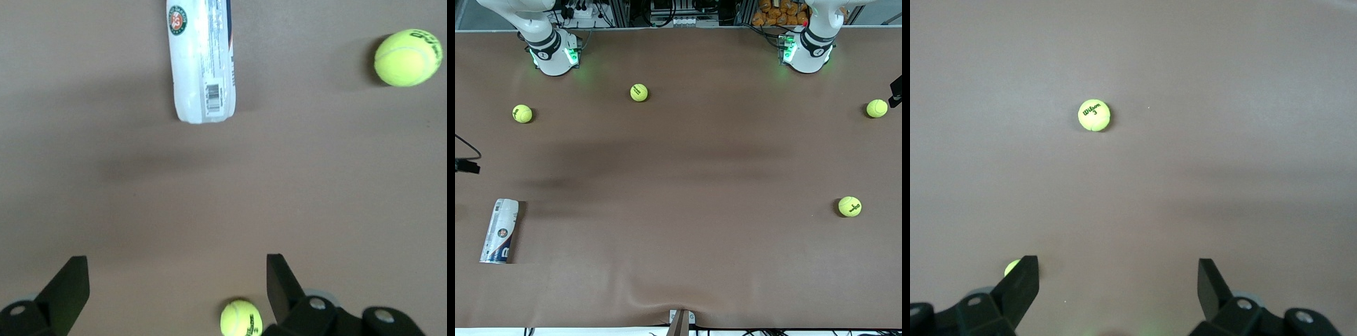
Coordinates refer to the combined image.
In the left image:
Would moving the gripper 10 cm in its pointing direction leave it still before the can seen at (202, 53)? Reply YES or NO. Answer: YES.
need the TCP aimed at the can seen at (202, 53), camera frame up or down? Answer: up
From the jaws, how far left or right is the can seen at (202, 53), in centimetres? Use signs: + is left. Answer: -1.8
